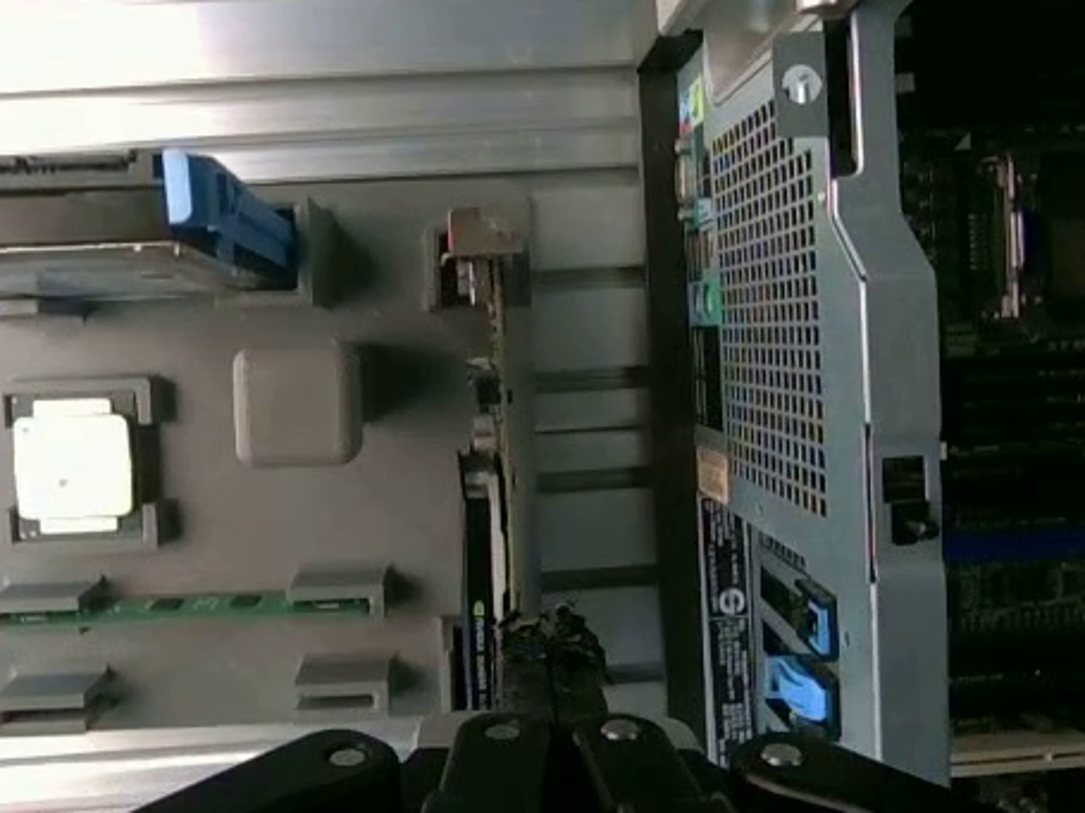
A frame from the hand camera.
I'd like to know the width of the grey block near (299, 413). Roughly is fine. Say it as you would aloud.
three centimetres
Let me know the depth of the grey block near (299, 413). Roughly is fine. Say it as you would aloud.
twenty-two centimetres
